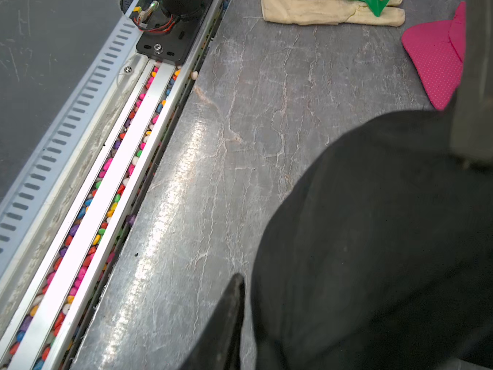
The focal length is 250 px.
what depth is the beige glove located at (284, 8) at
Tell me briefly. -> 0.402 m from the camera.
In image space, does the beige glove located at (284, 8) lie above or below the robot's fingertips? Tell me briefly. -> The beige glove located at (284, 8) appears above the robot's fingertips in the image.
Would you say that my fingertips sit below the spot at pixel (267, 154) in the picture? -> Yes.
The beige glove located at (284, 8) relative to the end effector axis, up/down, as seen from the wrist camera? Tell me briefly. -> 0.102 m up in the wrist view.
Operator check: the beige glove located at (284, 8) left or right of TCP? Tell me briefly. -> Right, no doubt.
